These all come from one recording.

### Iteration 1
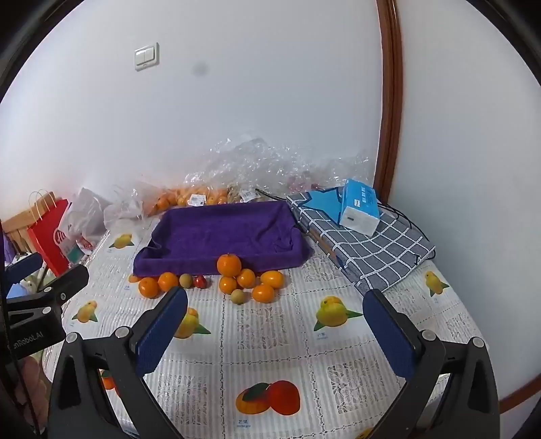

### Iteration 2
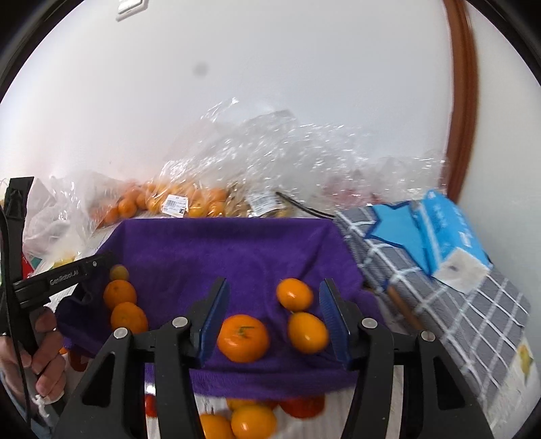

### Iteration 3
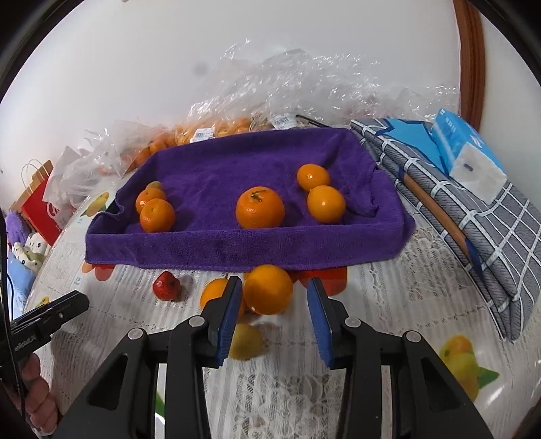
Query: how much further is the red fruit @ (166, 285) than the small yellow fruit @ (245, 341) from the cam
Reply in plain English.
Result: Compared with the small yellow fruit @ (245, 341), the red fruit @ (166, 285) is farther from the lens by 33 millimetres.
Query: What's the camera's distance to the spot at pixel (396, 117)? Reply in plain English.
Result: The spot at pixel (396, 117) is at a depth of 311 millimetres.
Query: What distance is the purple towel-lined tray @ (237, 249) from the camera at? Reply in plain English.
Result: The camera is separated from the purple towel-lined tray @ (237, 249) by 152 millimetres.
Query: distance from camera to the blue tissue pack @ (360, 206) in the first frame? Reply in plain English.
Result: From the lens, the blue tissue pack @ (360, 206) in the first frame is about 436 millimetres away.
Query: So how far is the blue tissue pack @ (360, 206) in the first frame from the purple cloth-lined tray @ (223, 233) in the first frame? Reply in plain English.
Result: The blue tissue pack @ (360, 206) in the first frame and the purple cloth-lined tray @ (223, 233) in the first frame are 322 millimetres apart.
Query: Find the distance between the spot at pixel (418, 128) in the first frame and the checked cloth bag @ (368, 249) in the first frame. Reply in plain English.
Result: The straight-line distance between the spot at pixel (418, 128) in the first frame and the checked cloth bag @ (368, 249) in the first frame is 441 millimetres.
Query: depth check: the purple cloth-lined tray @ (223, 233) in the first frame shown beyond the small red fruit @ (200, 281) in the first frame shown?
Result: Yes
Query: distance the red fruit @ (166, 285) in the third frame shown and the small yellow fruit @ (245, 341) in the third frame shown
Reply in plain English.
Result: The segment joining the red fruit @ (166, 285) in the third frame shown and the small yellow fruit @ (245, 341) in the third frame shown has a length of 78 millimetres.
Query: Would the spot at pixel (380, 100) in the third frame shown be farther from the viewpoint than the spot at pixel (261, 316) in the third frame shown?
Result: Yes
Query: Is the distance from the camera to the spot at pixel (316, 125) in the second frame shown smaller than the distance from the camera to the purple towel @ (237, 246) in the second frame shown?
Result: No
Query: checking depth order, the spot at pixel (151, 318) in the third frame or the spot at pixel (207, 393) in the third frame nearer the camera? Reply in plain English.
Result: Between the spot at pixel (151, 318) in the third frame and the spot at pixel (207, 393) in the third frame, the one closer to the camera is the spot at pixel (207, 393) in the third frame.
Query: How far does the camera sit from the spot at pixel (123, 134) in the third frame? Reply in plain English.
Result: The image puts the spot at pixel (123, 134) in the third frame at a depth of 289 millimetres.
